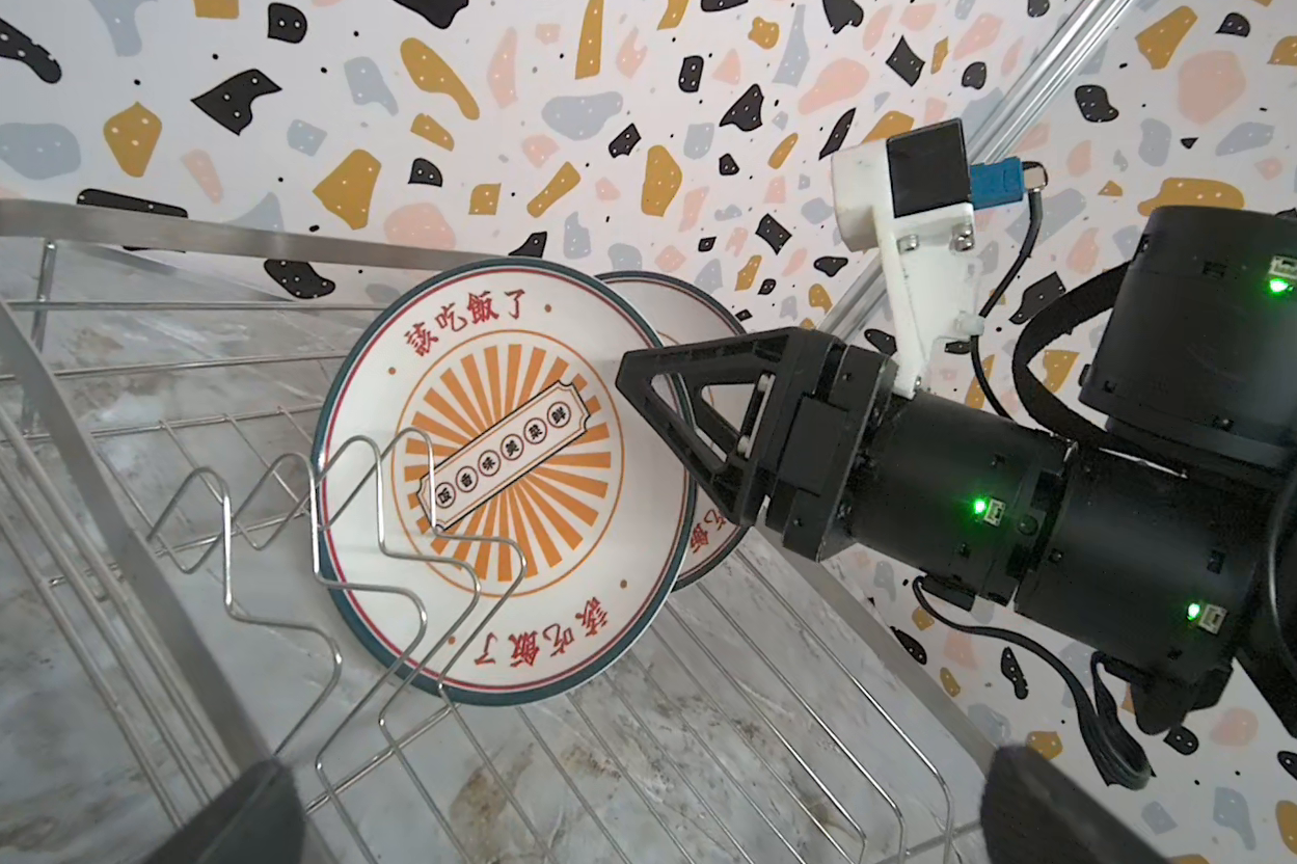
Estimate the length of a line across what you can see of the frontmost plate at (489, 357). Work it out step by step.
Real size ≈ 17.9 cm
Edges: (445, 273), (548, 696)
Size in pixels = √((548 - 445)² + (696 - 273)²) = 435 px
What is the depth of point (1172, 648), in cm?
19.7
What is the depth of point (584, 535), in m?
0.300
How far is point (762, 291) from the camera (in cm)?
76.6
